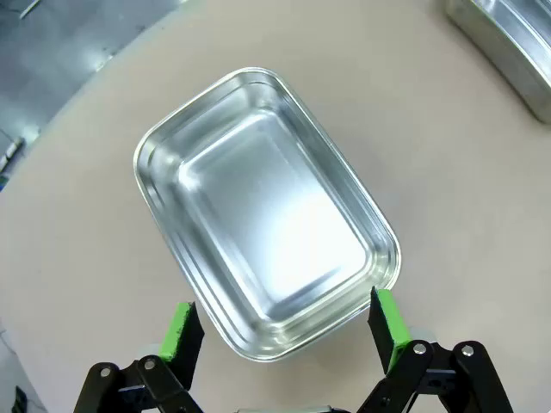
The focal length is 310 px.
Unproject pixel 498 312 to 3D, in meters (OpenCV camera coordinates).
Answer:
(0.197, 0.090, 0.217)

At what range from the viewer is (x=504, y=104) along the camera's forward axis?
23.8 cm

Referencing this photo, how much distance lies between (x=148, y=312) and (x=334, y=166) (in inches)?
8.05

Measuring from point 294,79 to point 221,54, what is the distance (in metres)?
0.08

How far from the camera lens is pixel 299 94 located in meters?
0.27

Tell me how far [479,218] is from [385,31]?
201 mm

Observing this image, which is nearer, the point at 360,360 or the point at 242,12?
the point at 360,360

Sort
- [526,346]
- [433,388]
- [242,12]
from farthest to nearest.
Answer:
[242,12] → [526,346] → [433,388]

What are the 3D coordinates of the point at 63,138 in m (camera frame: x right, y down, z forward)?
(-0.247, -0.084, 0.299)

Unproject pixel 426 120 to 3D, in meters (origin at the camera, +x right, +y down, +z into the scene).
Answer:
(0.134, -0.080, 0.247)

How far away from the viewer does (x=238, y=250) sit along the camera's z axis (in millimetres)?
255

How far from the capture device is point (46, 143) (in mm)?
303

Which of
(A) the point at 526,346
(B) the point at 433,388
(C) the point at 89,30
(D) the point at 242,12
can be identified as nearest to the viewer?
(B) the point at 433,388

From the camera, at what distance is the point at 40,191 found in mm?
295

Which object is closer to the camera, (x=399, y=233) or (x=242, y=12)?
(x=399, y=233)

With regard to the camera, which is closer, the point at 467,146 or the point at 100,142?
the point at 467,146

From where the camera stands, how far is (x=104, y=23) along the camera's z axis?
1.42 meters

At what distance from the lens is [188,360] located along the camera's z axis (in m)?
0.11

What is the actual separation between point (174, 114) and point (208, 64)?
0.327ft

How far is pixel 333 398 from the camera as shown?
228mm

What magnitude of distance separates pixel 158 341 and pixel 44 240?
18.0 cm

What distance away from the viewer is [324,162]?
0.23m

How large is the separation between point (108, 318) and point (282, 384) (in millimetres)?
176
